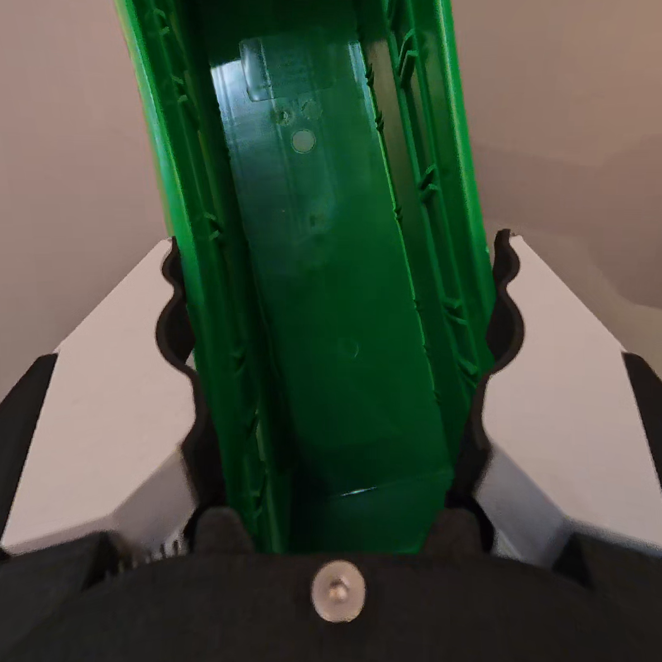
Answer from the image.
From the lens, the point at <540, 397> is about 7.8 cm away.
In this image, the depth of the point at <182, 205> is roughly 12.4 cm.
From the point at <182, 205> to the point at <446, 37> it is 9.3 cm.
The distance between the lens and the point at <210, 327> is 13.1 cm.
